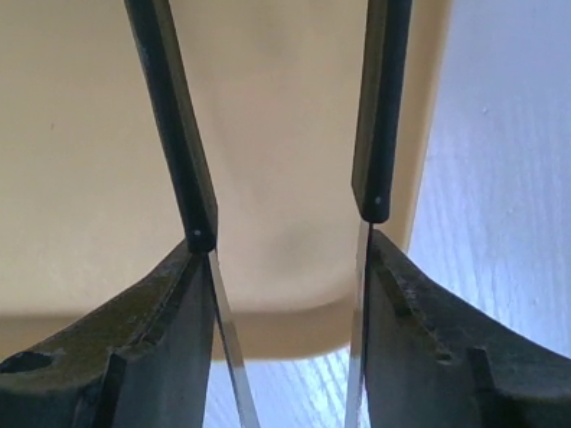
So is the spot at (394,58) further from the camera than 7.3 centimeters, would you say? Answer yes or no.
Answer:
Yes.
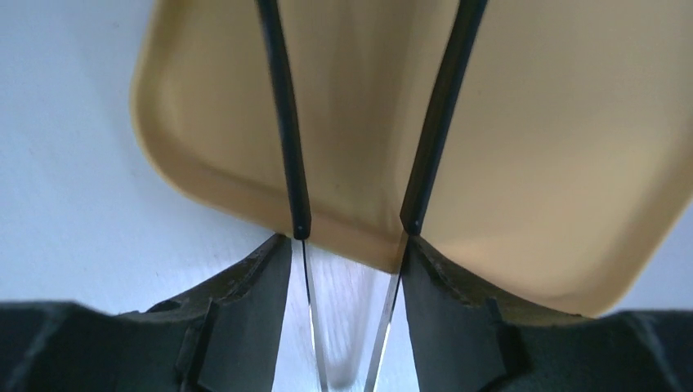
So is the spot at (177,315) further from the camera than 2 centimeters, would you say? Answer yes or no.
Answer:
Yes.
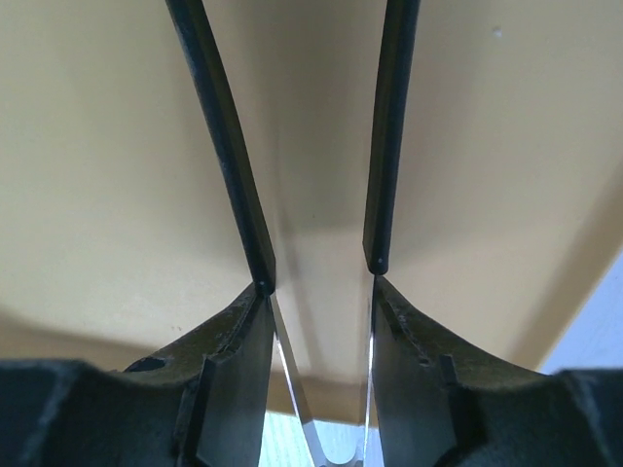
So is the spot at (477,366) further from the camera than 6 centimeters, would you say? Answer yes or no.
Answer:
Yes.
